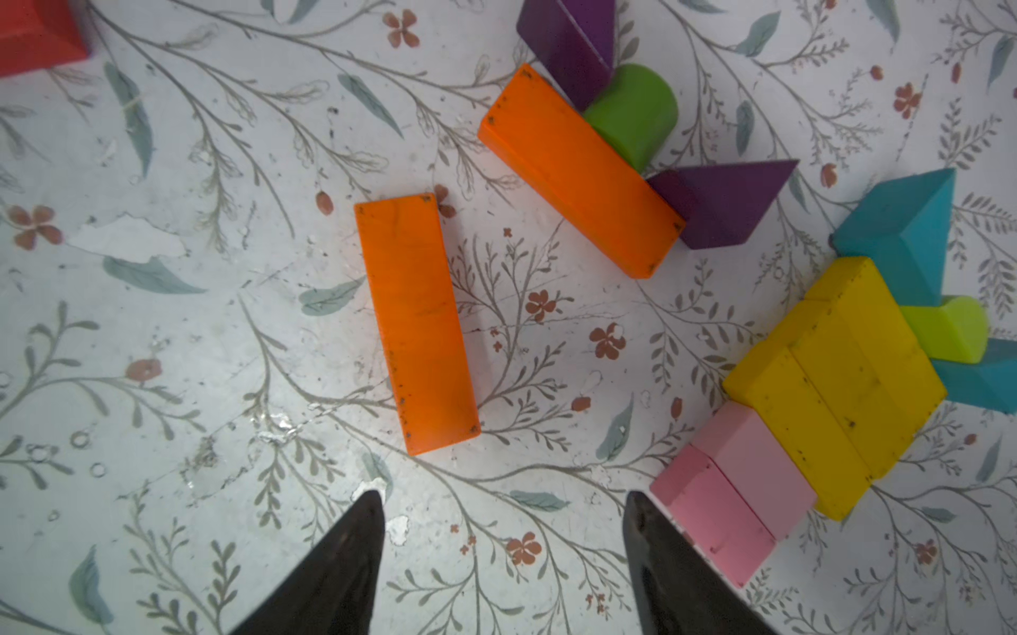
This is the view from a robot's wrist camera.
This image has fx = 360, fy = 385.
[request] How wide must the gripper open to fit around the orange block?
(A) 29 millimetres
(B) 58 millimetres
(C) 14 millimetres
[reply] (A)
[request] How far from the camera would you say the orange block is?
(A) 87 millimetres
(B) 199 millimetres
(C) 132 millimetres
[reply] (C)
